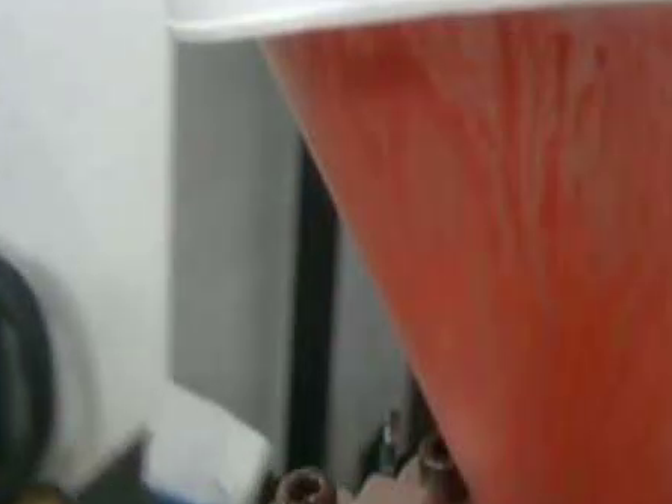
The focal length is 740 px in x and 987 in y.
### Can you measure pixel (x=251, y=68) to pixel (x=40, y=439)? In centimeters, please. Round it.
35 cm

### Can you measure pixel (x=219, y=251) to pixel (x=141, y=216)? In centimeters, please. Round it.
9 cm

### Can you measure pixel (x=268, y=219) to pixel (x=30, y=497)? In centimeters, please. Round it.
35 cm

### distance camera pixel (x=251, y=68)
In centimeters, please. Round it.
81 cm

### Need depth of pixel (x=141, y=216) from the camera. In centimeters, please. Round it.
77 cm

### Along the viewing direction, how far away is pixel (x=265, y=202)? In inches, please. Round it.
34 in

